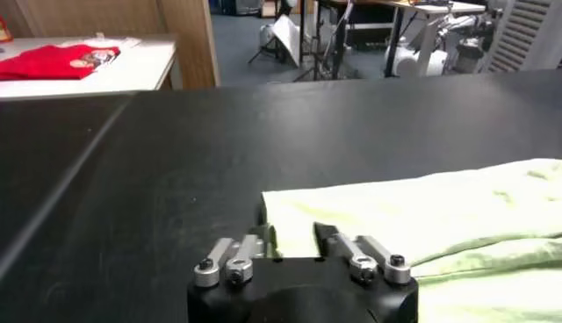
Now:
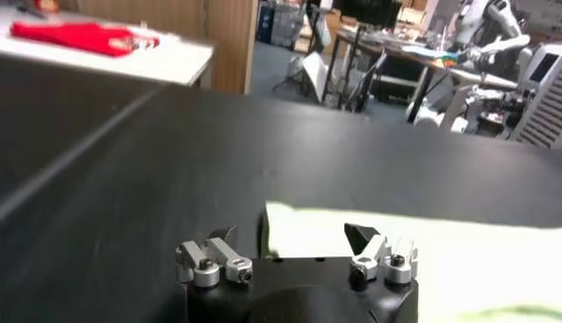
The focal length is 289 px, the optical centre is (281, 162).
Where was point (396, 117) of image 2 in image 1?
[375, 63]
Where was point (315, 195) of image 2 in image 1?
[284, 171]
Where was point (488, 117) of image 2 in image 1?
[467, 43]
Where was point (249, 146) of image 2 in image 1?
[221, 138]
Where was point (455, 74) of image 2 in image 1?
[421, 9]
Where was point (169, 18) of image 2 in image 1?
[124, 20]
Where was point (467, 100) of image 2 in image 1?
[440, 32]
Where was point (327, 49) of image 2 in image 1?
[295, 8]
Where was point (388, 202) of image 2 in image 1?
[350, 162]
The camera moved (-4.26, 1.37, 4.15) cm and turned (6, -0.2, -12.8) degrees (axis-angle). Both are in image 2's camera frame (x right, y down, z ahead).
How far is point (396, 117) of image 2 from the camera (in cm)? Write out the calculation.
Same point in image 1: (375, 63)
Lens distortion: small
With the camera's turn undone = (375, 63) rotated by (-6, 0.2, 12.8) degrees = (389, 118)
Parallax in x = 389 − 396 = -7 px, too small to triangulate
Estimated depth ≈ 333.4 cm
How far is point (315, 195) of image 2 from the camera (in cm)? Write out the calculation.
Same point in image 1: (284, 171)
Lens distortion: small
With the camera's turn undone = (284, 171) rotated by (-6, 0.2, 12.8) degrees = (280, 202)
Parallax in x = 280 − 315 = -35 px
Pixels from centre = 280 − 281 = -1 px
Depth = (focal length × move right − pixels from centre × move ahead) ÷ parallax = (289 × (-4.26) − (-1) × 4.15) ÷ (-35) = (-1231.14 − (-4.15)) ÷ (-35) = -1226.99 ÷ (-35) = 35.1 cm
